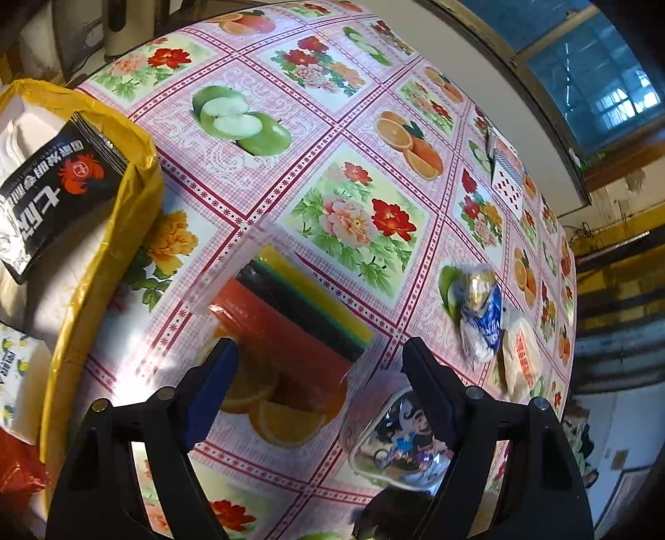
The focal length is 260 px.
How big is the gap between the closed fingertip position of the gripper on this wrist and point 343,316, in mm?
20

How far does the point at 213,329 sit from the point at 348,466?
0.127 m

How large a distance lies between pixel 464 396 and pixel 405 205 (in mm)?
169

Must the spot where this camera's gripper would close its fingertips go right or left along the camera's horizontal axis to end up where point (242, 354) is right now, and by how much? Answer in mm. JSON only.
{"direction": "left", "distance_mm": 42}

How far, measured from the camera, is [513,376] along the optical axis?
19.1 cm

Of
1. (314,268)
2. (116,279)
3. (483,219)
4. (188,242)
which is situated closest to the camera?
(116,279)

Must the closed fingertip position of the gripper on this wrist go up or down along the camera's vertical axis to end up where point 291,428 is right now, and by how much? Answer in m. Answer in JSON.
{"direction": "down", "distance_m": 0.058}

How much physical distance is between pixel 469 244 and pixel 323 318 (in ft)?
0.609

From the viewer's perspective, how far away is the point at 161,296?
122 mm

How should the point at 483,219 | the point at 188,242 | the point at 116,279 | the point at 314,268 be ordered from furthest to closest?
1. the point at 483,219
2. the point at 314,268
3. the point at 188,242
4. the point at 116,279

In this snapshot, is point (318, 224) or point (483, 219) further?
point (483, 219)

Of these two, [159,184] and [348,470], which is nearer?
[159,184]

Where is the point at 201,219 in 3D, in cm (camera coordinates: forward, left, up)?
(13.9, 7.0, 3.1)

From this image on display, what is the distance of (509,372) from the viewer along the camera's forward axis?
0.193 m

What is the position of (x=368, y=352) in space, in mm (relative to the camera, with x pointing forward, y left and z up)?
(161, -33, -53)

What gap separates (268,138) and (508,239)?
0.317 meters

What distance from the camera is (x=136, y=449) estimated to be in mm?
91

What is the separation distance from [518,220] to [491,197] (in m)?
0.089

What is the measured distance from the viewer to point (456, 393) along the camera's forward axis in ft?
0.232

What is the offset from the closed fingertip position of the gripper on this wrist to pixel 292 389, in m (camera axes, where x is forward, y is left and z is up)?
(0.008, 0.015, -0.034)

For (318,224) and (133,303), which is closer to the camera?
(133,303)

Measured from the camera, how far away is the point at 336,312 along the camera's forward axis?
0.140 m

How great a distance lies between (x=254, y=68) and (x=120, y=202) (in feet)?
0.584

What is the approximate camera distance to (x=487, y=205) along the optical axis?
269 millimetres

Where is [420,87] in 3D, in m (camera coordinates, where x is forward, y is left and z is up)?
(0.286, -0.150, 0.274)

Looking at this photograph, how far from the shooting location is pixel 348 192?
0.602 feet

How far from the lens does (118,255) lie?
91mm
